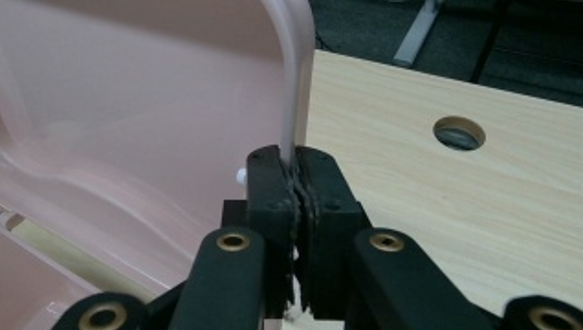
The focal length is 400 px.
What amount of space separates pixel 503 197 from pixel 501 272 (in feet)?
0.246

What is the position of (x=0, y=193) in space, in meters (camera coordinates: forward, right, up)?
(0.229, -0.179, -0.018)

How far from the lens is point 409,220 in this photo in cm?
36.1

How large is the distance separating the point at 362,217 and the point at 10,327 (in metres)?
0.329

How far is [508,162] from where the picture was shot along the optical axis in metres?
0.400

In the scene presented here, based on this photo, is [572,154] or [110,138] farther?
[572,154]

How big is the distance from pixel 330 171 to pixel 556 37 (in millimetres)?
1853

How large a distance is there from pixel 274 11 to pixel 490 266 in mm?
317

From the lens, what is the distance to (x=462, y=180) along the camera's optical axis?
0.388 m

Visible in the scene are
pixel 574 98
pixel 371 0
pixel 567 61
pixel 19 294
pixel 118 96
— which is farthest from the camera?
pixel 371 0

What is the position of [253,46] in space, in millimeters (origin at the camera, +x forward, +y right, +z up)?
(128, -12, 38)

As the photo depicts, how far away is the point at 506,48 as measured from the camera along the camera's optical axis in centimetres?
155.0

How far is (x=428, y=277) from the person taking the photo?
65 mm

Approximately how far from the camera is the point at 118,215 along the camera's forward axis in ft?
0.689

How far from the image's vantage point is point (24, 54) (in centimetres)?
19.1

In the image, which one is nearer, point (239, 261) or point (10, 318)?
point (239, 261)

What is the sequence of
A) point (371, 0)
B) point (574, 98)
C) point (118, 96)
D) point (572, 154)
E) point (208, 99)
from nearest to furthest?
1. point (208, 99)
2. point (118, 96)
3. point (572, 154)
4. point (574, 98)
5. point (371, 0)

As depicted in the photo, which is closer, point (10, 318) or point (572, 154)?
point (10, 318)

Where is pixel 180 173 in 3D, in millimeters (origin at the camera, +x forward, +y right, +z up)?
(185, -53, -4)

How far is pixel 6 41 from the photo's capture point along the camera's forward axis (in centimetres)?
19.2

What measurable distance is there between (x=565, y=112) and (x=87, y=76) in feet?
1.515

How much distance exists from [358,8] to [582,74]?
2.856 feet

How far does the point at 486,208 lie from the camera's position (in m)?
0.368
